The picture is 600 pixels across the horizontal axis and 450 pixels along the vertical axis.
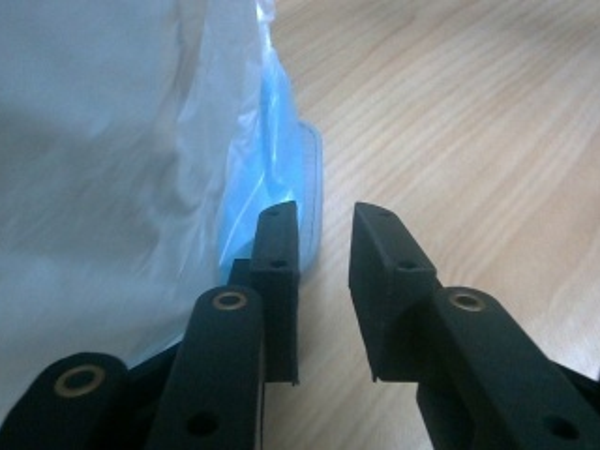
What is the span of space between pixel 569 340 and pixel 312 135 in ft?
0.420

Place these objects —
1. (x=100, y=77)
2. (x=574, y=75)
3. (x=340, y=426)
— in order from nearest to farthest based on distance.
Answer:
(x=340, y=426) < (x=100, y=77) < (x=574, y=75)

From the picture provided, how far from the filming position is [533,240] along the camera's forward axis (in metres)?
0.160

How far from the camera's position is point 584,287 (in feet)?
0.488

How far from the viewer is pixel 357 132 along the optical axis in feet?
0.632

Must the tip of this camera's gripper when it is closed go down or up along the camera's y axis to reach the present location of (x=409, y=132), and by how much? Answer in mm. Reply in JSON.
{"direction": "up", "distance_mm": 46}

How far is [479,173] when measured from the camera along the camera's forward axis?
0.584 feet

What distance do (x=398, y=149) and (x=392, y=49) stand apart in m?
0.075

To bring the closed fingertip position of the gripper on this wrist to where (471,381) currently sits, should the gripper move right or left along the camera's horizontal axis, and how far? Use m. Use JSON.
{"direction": "right", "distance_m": 0.017}

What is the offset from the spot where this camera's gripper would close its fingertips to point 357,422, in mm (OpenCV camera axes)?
(11, 59, 14)

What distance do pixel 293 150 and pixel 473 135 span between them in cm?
8.4

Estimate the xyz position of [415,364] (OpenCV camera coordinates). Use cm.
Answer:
(2.3, 2.8, 8.1)

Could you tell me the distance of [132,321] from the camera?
131 mm

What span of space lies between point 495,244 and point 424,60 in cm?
11.5

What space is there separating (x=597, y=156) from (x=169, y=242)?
0.187 m

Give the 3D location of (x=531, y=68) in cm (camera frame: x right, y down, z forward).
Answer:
(12.2, -8.2, 21.6)

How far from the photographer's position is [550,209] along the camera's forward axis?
168 mm

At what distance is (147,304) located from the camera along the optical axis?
0.445 feet

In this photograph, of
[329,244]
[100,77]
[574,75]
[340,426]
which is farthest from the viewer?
[574,75]

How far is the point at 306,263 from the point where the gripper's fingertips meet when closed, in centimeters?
4.6

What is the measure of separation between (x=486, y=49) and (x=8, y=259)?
251mm

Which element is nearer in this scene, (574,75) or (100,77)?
(100,77)

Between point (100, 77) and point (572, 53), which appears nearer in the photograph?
point (100, 77)

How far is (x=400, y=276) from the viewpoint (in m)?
0.075

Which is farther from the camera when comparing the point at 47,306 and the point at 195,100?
the point at 195,100

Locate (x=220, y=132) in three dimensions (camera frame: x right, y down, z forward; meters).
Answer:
(-0.036, -0.042, 0.181)

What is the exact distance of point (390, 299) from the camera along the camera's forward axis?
7.7 cm
